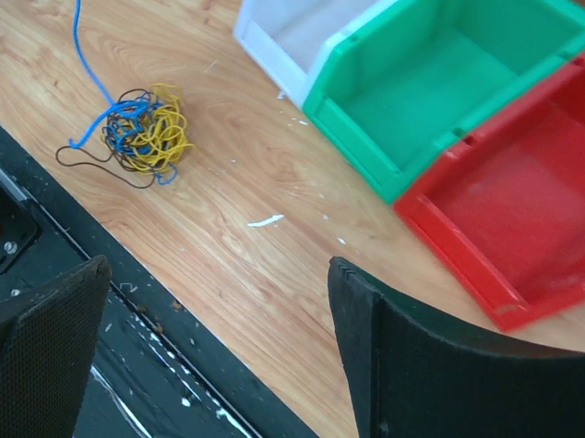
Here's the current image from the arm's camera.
Input: Right or left: which direction should I push the green bin at column 441, row 60 to close its gap with the photo's centre line?
Output: left
Input: Splitting the photo down the middle, which half would be wrong to throw away if the part of the green bin at column 441, row 60 is needed, right or left?
Output: right
